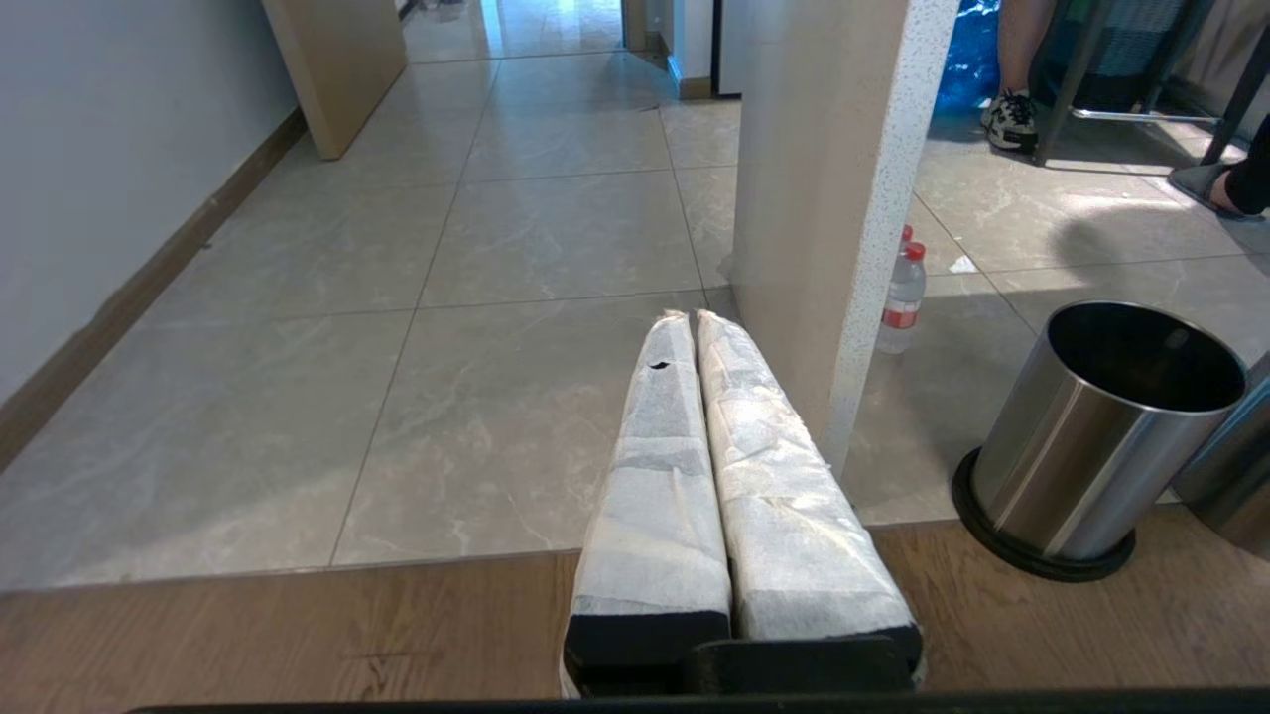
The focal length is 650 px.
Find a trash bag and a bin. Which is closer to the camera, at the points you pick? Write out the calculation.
Trash bag: pixel (972, 72), depth ≈ 208.1 cm
Bin: pixel (1078, 487), depth ≈ 76.5 cm
Depths: 76.5 < 208.1
Closer to the camera: bin
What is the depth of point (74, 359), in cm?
121.3
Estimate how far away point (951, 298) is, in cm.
133.5
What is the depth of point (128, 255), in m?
1.379
